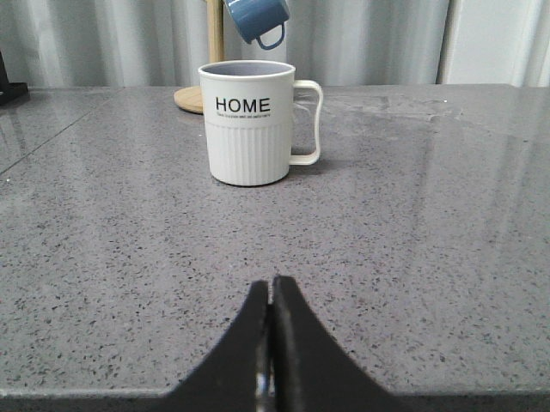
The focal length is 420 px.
In the real scene, point (61, 59) and point (78, 140) are separated by 32.7 centimetres, point to point.
Measured from the camera, point (88, 14) is 71.6 centimetres away.
Point (305, 341) sits 8.1 centimetres from the camera.
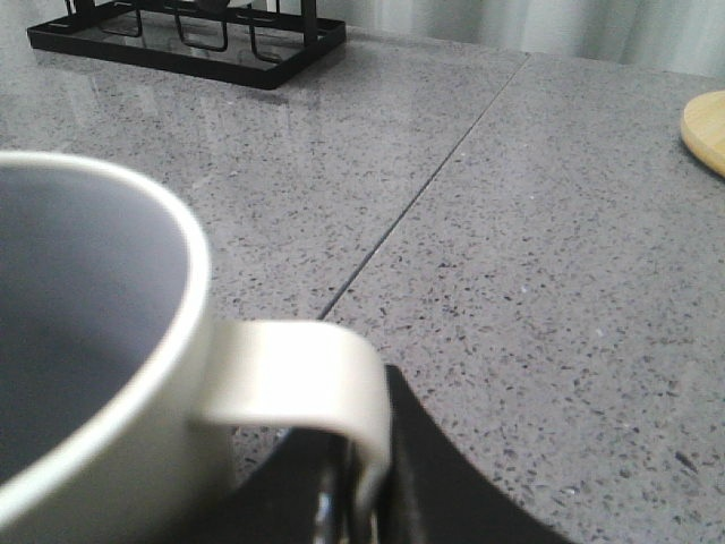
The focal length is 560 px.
In the real scene, point (624, 445) and point (360, 256) are separated by 11.8 centimetres, point to point.
Measured from the camera, point (150, 520) is 6.4 centimetres away.
Point (185, 444) sits 6.6 centimetres from the camera.
